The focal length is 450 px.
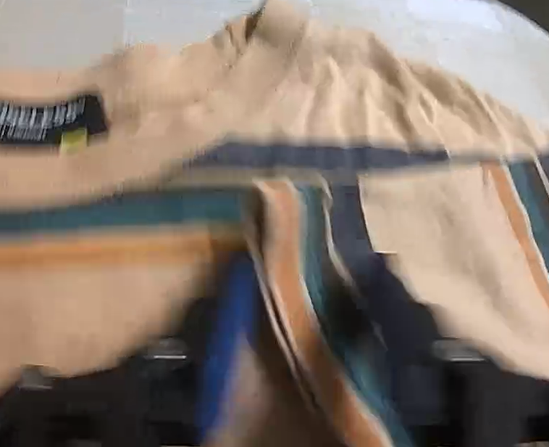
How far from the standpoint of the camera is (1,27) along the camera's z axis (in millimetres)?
144

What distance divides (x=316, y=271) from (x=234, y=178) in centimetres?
3.9

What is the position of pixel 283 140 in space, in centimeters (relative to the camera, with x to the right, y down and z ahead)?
(0.3, -2.9, 15.3)

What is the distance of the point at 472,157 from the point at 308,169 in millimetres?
74

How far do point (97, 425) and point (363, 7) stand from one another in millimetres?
211

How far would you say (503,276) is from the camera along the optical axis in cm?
14.4

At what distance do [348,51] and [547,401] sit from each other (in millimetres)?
157

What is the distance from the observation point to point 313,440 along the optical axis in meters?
0.113

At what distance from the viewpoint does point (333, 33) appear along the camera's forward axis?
18.0 cm

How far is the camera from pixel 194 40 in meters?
0.163

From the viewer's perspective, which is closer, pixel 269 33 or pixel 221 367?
pixel 221 367

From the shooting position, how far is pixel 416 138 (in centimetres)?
16.9

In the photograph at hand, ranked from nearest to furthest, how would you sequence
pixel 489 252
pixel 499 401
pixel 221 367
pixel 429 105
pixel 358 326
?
pixel 499 401 → pixel 221 367 → pixel 358 326 → pixel 489 252 → pixel 429 105

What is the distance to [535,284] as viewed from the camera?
0.485 feet

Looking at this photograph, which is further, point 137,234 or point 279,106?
point 279,106

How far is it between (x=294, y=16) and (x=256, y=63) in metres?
0.032

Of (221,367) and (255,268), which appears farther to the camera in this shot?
(255,268)

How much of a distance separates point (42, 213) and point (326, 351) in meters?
0.089

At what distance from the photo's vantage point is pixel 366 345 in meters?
0.117

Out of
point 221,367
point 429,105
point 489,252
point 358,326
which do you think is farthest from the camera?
point 429,105

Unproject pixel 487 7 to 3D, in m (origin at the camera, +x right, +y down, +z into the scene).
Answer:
(0.141, -0.140, 0.244)

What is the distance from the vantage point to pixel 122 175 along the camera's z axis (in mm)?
131

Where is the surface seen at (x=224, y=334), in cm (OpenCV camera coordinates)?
(-1.2, 2.6, 10.1)
